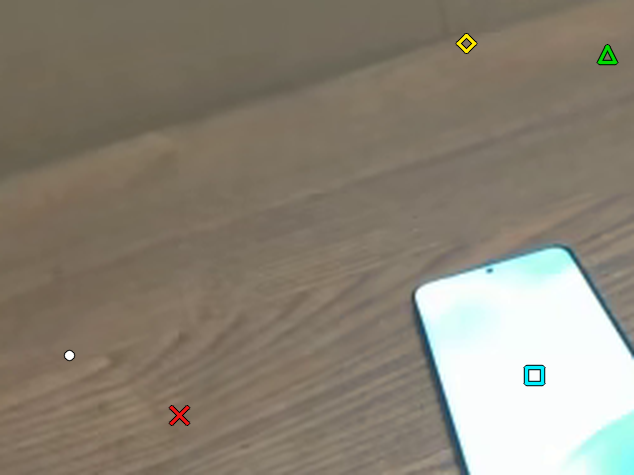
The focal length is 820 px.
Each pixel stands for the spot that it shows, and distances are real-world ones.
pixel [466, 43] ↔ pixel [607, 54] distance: 11.1 centimetres
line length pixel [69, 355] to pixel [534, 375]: 23.3 centimetres
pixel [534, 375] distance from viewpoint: 31.5 centimetres
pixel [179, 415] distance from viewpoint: 36.3 centimetres
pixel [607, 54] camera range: 53.2 centimetres
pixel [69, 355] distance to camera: 42.1 centimetres
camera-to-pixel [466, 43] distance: 60.3 centimetres
